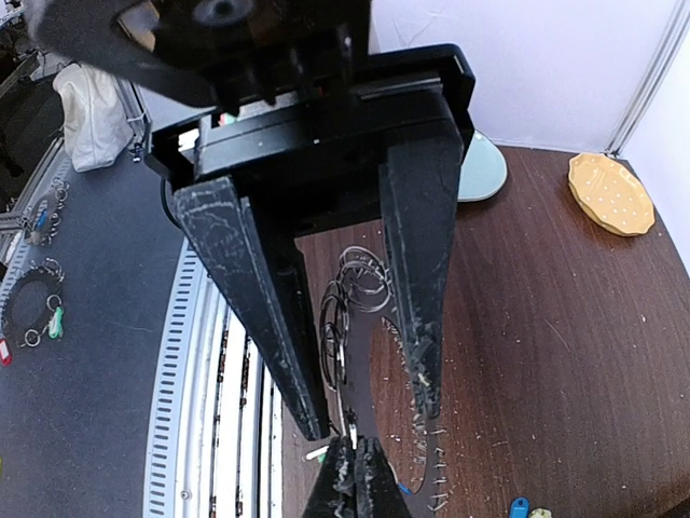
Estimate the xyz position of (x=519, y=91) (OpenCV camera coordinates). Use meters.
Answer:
(0.317, -0.308, 0.590)

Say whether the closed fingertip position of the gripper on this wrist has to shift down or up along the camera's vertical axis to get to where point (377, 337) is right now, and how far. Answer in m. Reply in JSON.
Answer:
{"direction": "down", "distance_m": 0.040}

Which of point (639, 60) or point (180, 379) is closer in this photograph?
point (180, 379)

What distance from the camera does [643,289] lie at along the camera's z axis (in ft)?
1.491

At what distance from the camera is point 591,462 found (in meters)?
0.326

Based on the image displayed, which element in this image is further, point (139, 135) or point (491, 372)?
point (139, 135)

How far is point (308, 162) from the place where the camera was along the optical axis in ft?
0.302

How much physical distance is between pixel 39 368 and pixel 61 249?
202 mm

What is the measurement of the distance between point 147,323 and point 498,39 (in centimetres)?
68.7

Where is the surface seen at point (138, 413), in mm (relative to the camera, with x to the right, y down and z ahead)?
(-248, 186, 353)

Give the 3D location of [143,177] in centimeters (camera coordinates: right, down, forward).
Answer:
(-35.6, -13.5, 55.6)

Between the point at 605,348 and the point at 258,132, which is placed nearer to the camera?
the point at 258,132

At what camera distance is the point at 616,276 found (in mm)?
468

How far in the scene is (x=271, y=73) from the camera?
0.054 meters

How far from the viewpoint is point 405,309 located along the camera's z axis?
8.8 cm

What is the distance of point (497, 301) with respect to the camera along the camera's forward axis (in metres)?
0.446

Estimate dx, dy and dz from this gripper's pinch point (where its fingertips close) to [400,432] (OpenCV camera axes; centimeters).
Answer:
(5.3, 13.5, 26.8)

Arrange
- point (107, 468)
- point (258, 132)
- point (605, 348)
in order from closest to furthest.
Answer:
point (258, 132), point (107, 468), point (605, 348)

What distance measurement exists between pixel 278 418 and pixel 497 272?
0.334m

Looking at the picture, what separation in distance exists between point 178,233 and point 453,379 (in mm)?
419

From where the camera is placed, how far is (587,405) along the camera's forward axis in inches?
14.40

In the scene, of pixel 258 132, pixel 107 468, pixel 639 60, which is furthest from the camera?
pixel 639 60

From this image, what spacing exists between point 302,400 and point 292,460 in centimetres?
30.9

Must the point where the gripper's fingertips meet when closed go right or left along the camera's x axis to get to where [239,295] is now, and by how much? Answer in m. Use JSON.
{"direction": "left", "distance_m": 0.029}

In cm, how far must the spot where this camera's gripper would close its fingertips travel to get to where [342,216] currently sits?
8.0

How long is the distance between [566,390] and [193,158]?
46.6 cm

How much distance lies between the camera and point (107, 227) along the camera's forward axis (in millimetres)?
498
